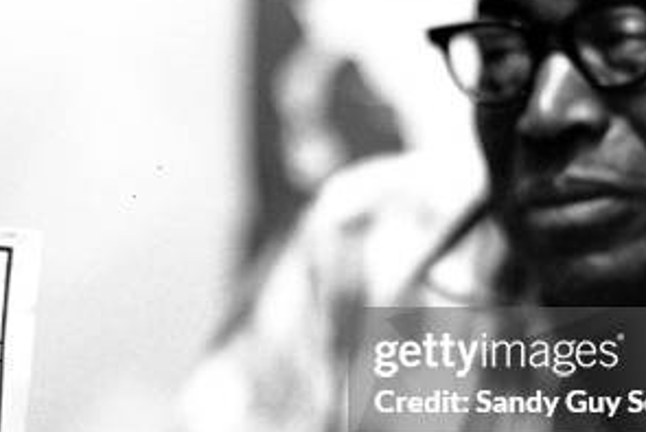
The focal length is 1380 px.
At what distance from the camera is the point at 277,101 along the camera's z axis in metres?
0.96

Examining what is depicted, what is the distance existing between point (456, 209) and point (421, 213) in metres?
0.02

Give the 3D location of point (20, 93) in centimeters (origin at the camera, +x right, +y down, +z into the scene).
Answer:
(-21, -9, 95)

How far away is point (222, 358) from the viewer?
38.1 inches

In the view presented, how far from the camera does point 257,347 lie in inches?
38.2

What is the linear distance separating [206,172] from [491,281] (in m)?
0.21

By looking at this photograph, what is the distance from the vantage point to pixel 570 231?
3.13 ft

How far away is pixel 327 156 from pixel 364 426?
190 millimetres

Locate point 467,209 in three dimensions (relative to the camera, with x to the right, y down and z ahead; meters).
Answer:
(0.10, 0.00, 0.99)

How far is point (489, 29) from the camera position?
958 mm

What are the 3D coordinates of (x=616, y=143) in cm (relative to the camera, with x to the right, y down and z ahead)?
(20, -5, 94)

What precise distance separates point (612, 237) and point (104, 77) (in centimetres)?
36

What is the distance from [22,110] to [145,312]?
165 millimetres

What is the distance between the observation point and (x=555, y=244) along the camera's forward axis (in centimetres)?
96

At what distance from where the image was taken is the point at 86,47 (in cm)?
96

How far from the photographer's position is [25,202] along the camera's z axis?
37.6 inches

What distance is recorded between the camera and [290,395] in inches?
38.3

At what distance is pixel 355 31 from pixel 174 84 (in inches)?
5.2
